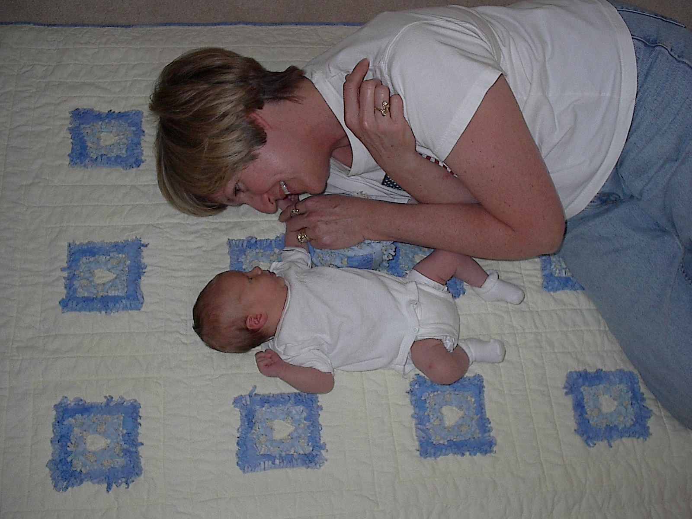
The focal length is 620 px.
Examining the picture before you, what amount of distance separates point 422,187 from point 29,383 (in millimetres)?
820

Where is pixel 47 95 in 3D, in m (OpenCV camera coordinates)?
(-0.67, -0.37, 1.38)

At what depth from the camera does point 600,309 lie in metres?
1.28

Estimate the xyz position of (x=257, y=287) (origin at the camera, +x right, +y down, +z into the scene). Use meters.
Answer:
(-0.17, 0.05, 1.17)

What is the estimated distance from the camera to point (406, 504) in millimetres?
1135

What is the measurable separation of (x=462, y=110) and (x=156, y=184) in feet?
2.35

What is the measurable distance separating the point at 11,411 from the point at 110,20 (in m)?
1.11

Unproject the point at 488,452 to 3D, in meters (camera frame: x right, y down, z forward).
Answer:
(0.27, 0.37, 1.18)

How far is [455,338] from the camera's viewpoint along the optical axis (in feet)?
3.94

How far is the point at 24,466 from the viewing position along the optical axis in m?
1.10

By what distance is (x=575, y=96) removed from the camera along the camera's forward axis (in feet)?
3.42

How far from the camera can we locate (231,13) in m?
1.76

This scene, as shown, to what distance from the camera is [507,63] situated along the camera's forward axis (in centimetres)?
101

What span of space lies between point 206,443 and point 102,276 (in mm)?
401

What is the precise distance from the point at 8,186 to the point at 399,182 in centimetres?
82

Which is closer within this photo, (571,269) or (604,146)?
(604,146)

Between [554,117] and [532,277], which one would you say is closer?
[554,117]

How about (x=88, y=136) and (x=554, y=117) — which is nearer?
(x=554, y=117)

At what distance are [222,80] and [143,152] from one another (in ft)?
1.40

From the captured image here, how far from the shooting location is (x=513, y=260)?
1266 millimetres

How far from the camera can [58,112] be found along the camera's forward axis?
1371mm
